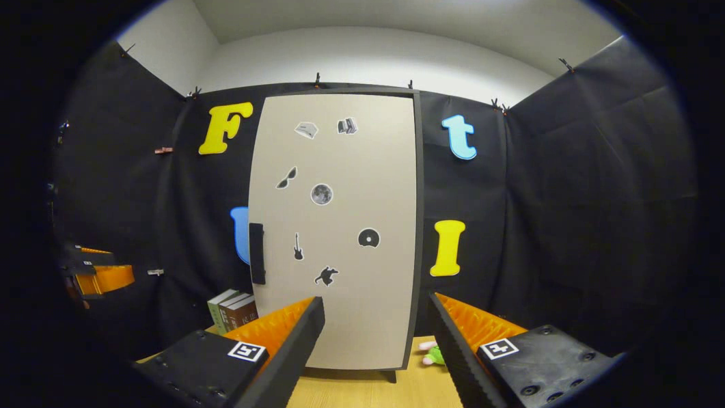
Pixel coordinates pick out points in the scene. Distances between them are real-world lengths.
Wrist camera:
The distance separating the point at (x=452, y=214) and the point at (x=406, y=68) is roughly 92.4 cm.
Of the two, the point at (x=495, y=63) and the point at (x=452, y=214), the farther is the point at (x=495, y=63).
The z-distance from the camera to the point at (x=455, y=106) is 94.0 cm.
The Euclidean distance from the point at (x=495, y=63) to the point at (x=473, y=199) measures 122.0 cm.
